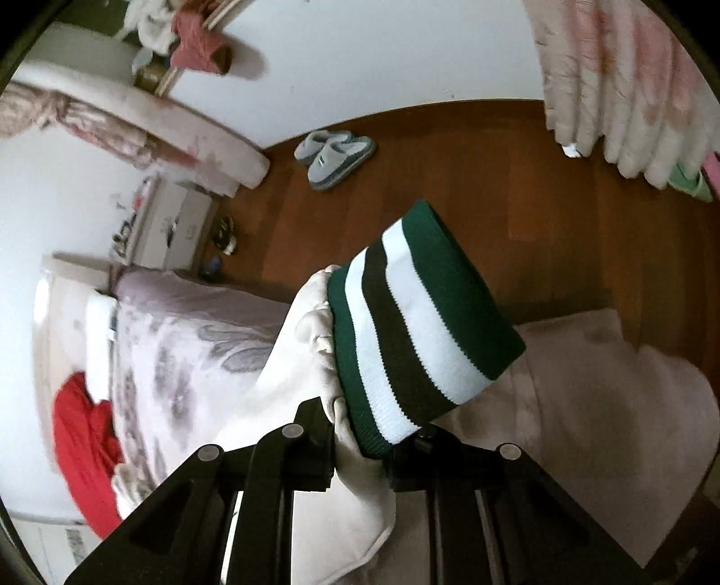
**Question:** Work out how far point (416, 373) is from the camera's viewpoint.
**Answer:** 67 mm or so.

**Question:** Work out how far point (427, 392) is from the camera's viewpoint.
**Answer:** 65 mm or so.

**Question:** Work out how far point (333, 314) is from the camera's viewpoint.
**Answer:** 101 mm or so.

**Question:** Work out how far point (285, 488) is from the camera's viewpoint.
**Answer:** 57 mm or so.

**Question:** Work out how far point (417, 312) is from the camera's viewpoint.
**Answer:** 69 mm or so.

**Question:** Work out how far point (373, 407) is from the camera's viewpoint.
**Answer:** 74 mm or so.

